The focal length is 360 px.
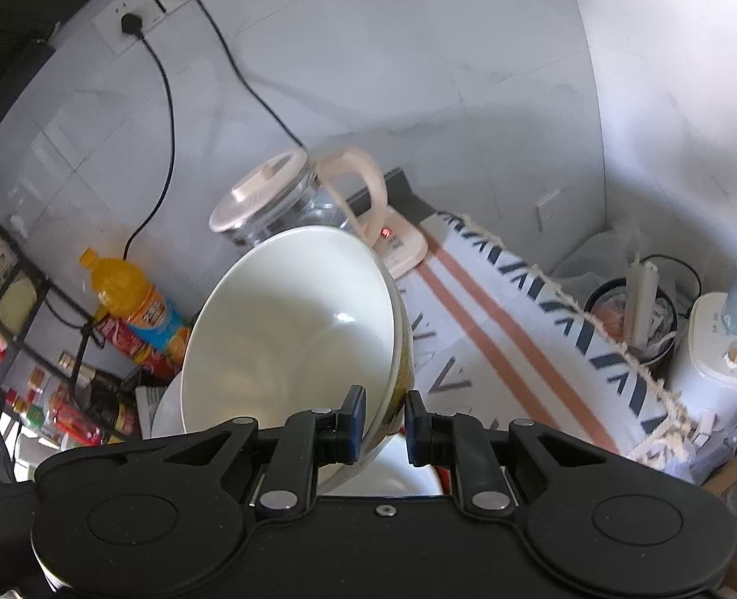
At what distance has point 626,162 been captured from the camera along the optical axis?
26.53 inches

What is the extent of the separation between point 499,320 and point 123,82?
0.578 meters

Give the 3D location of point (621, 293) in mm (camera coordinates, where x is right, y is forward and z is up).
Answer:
(556, 658, 18)

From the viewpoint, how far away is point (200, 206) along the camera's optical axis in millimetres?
500

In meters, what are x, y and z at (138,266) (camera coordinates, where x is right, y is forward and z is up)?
(-0.379, 0.507, 0.056)

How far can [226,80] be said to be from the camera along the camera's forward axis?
0.409m

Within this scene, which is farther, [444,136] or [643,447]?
[444,136]

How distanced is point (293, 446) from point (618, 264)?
3.041 ft

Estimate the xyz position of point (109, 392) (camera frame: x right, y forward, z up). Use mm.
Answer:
(-433, 474, -150)

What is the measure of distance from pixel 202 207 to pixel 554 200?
0.752 m

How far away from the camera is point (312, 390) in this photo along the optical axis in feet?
0.652

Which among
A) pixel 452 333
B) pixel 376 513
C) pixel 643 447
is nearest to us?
pixel 376 513

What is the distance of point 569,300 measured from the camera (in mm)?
349

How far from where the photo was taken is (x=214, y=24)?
0.351 meters

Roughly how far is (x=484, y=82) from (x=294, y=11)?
35.1 centimetres

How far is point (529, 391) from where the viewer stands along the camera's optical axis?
1.000 ft

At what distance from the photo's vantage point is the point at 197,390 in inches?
7.31

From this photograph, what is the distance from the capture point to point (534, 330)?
33.5cm

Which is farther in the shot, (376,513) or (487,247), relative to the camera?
(487,247)

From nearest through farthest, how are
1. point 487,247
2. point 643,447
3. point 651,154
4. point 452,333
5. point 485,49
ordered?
1. point 643,447
2. point 452,333
3. point 487,247
4. point 485,49
5. point 651,154

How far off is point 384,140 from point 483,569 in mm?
591

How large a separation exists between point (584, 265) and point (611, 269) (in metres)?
0.082

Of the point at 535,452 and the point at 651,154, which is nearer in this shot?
the point at 535,452
